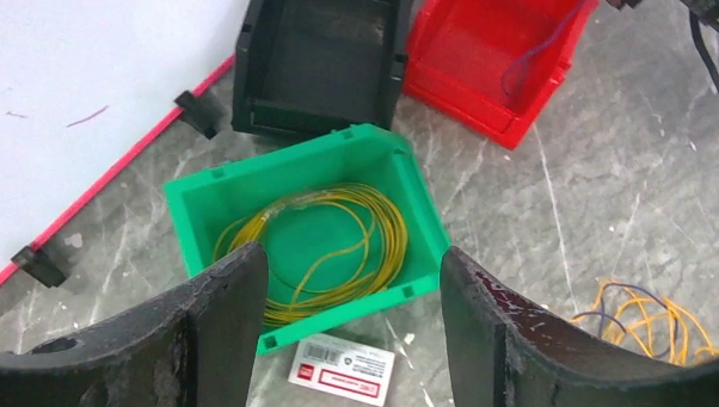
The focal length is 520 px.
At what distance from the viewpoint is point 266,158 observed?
340mm

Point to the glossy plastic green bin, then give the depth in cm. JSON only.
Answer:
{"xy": [215, 196], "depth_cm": 34.7}

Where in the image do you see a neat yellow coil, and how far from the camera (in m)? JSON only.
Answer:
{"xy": [382, 227], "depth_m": 0.399}

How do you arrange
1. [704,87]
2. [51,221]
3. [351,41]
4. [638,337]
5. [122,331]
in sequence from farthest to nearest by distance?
[704,87], [351,41], [638,337], [51,221], [122,331]

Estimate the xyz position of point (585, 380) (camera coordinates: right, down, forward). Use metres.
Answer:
(0.023, 0.018, 0.051)

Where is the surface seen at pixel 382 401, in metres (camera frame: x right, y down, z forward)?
(0.016, 0.138, 0.360)

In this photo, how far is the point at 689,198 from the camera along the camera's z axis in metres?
0.46

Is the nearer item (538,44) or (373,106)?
(373,106)

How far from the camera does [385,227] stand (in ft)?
1.30

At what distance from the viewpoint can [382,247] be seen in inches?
15.89

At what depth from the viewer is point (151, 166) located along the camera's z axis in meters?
0.41

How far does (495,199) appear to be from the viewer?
0.43 metres

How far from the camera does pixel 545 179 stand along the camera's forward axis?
0.45m

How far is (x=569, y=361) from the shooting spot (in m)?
0.07

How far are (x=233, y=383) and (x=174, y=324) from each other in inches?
1.32

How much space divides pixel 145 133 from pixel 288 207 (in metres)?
0.12

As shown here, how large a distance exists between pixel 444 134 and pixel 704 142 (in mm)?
255

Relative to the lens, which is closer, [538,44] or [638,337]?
[638,337]

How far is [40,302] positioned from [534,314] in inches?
15.05
